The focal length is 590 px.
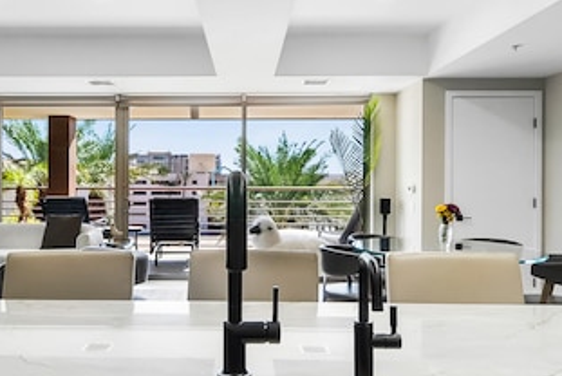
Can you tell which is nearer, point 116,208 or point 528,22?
point 528,22

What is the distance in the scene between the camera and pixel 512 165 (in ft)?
19.3

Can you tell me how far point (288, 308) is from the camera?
5.36ft

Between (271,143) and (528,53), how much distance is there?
343 centimetres

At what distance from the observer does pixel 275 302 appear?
3.51 feet

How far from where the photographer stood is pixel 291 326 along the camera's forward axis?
1416 mm

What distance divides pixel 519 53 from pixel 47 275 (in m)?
3.99

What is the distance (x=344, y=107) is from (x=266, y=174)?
4.21 feet

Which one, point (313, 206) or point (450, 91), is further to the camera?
point (313, 206)

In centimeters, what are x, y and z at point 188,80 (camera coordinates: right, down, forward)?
(-96, -110, 591)

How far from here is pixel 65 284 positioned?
1.98 m

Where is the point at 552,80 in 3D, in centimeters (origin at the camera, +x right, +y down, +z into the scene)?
(254, -102, 576)

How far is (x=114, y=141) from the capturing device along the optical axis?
7.08 meters

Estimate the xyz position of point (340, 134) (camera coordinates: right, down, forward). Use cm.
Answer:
(70, -65, 720)

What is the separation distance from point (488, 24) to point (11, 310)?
149 inches

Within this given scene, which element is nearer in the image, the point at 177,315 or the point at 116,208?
the point at 177,315

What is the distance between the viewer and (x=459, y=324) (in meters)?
1.50

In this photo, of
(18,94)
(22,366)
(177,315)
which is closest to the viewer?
(22,366)

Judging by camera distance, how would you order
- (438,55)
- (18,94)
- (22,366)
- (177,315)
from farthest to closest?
(18,94) → (438,55) → (177,315) → (22,366)

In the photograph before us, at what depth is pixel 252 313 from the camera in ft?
5.08

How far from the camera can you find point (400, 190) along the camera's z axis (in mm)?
6756

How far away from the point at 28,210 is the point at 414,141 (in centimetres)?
469

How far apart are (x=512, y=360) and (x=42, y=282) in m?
1.49
